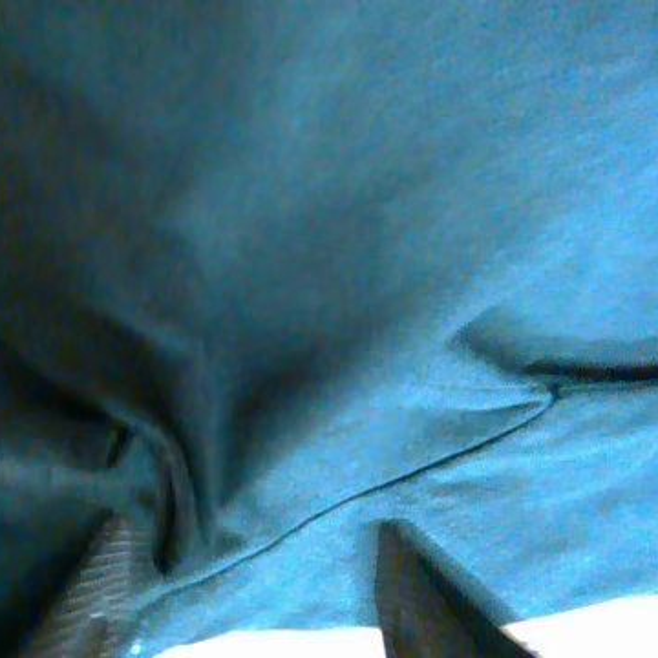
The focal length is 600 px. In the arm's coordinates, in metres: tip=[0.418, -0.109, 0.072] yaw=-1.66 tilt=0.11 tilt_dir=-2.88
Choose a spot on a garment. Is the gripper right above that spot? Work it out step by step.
Garment: pixel (275, 275)
Going straight down, the gripper lands at: (241, 327)
Gap right in the picture ≈ 0.008 m
Gap up in the picture ≈ 0.015 m
Picture right, in the arm's axes = (cos(yaw), sin(yaw)) = (cos(-1.66), sin(-1.66)) = (-0.089, -0.996)
Picture up, in the arm's axes = (-sin(yaw), cos(yaw)) = (0.996, -0.089)
Move = gap right * picture right + gap up * picture up = 0.008 * (-0.089, -0.996) + 0.015 * (0.996, -0.089) = (0.014, -0.009) m
New position = tip + move = (0.418, -0.109) + (0.014, -0.009) = (0.432, -0.118) m
Length of the move = sqrt(0.014^2 + (-0.009)^2) = 0.017 m
Lined up (within 0.02 m)? 0.017 < 0.02, so yes
